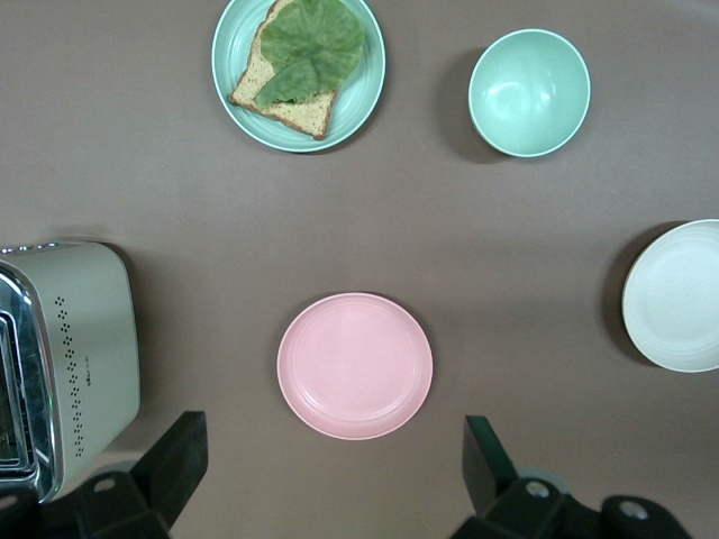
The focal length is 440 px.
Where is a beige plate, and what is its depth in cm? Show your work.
Location: (680, 299)
Edges: (670, 230), (670, 370)
Apparent size = 370 - 230 = 140 px
True size ≈ 17.5 cm
Distance = focal length × true size / apparent size = 440 × 17.5 / 140 = 55.0 cm
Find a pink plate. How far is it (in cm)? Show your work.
Location: (355, 365)
Edges: (276, 366), (433, 366)
Apparent size = 433 - 276 = 157 px
True size ≈ 20.1 cm
Distance = focal length × true size / apparent size = 440 × 20.1 / 157 = 56.3 cm
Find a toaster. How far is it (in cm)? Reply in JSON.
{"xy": [67, 361], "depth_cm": 41.8}
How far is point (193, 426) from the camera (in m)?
0.139
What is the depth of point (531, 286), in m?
0.561
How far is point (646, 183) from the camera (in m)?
0.540
